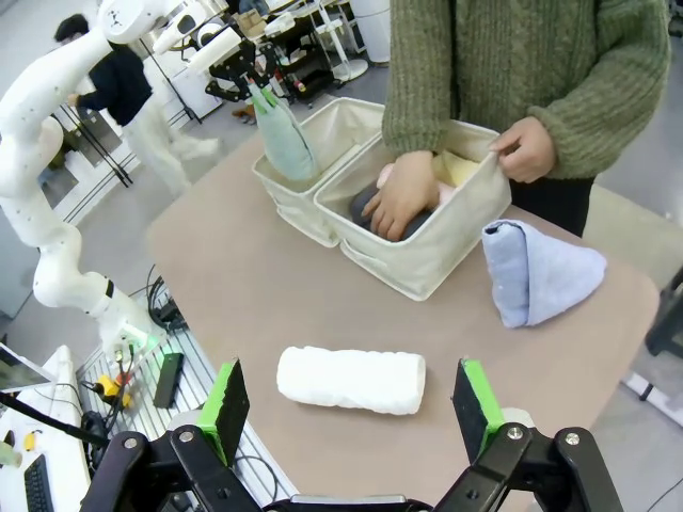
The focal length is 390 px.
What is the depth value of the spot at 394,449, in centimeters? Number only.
49.1
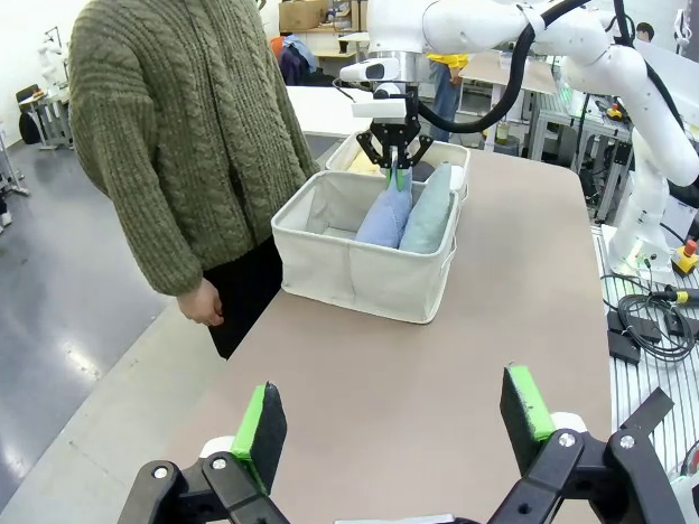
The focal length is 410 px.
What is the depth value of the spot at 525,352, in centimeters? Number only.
60.2
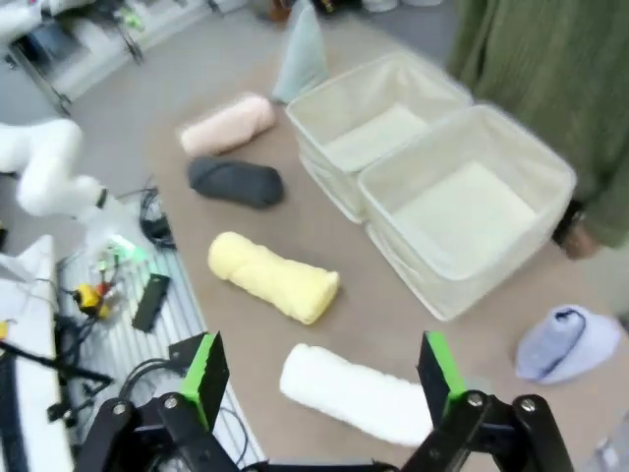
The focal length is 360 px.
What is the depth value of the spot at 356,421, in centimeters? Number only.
41.8
